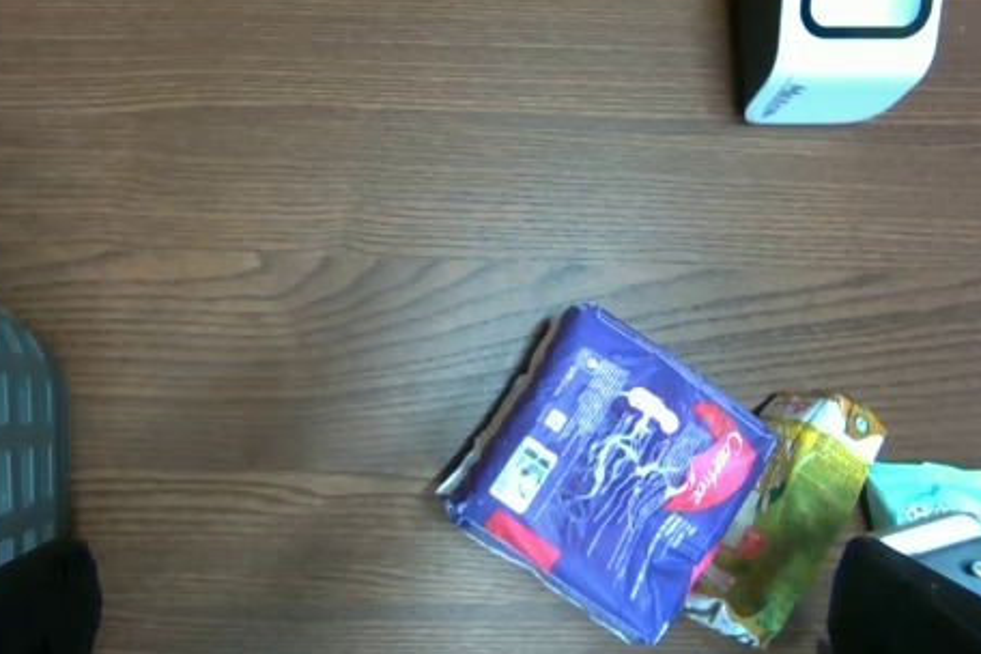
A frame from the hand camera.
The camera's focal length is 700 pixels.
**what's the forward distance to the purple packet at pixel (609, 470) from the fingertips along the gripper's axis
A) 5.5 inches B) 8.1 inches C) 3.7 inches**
B

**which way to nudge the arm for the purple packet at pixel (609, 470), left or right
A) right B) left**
A

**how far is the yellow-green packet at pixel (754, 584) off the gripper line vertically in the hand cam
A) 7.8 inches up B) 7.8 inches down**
B

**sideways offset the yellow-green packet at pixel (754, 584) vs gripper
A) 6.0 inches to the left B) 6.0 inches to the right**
B

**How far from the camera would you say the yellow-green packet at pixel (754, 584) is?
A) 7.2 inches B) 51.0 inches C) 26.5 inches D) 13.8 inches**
D

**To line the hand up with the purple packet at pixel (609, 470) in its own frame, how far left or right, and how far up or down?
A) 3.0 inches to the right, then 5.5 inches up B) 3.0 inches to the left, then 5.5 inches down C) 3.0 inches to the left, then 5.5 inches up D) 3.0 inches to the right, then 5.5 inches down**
D

